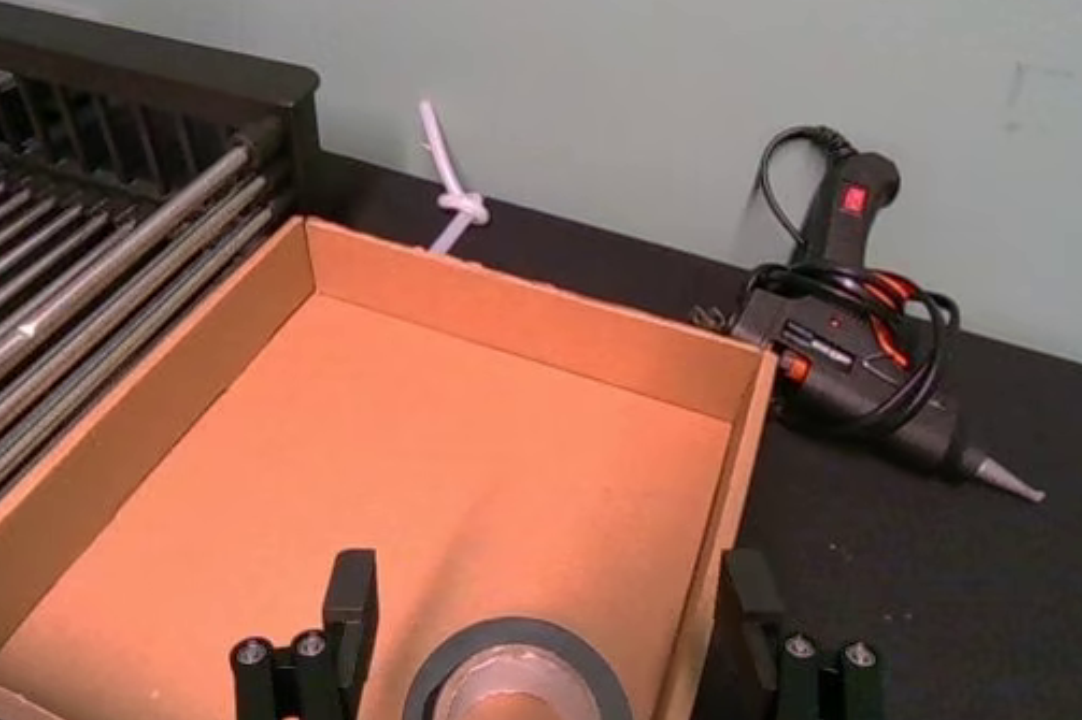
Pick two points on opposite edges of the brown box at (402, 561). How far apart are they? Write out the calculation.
Real span ~ 20.1 cm
Edge pixels: (41, 460), (703, 646)
Apparent span = sqrt((703 - 41)**2 + (646 - 460)**2) = 688 px
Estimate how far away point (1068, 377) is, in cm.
36.1
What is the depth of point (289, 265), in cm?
35.1
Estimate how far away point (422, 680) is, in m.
0.224
